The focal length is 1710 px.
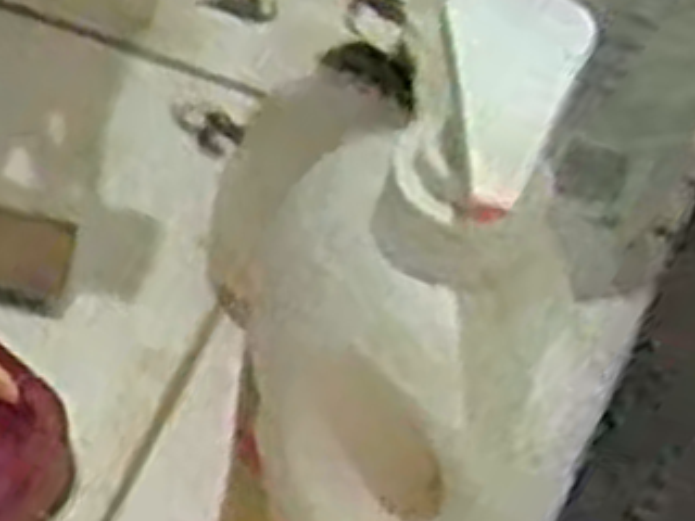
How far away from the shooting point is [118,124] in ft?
2.249

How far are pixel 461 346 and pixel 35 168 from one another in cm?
32.2

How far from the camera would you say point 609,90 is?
0.570 m

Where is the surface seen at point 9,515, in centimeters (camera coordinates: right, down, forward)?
(-11.1, 8.5, 55.5)

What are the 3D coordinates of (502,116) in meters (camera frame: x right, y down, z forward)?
(0.029, -0.028, 0.341)

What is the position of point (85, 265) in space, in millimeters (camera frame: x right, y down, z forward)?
(-97, 2, 633)

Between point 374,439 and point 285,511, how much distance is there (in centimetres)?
4.7

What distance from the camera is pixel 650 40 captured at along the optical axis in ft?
1.816

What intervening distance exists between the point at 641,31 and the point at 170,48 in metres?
0.222

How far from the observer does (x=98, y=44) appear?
70.6 centimetres

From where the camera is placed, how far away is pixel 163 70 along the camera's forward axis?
27.53 inches

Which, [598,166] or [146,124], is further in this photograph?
[146,124]

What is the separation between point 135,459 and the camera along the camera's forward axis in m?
0.591

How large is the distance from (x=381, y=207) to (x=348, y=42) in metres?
0.317

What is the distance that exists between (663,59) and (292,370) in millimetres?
191

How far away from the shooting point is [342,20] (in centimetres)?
71.4

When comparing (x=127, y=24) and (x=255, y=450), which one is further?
(x=127, y=24)

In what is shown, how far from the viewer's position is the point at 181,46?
70.7cm

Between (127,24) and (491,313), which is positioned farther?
(127,24)

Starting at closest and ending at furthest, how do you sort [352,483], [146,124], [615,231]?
[352,483] → [615,231] → [146,124]

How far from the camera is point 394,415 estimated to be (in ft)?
1.351

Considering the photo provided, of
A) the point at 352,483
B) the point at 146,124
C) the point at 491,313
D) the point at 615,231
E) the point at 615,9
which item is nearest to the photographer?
the point at 491,313

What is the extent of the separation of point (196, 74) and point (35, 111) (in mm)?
67
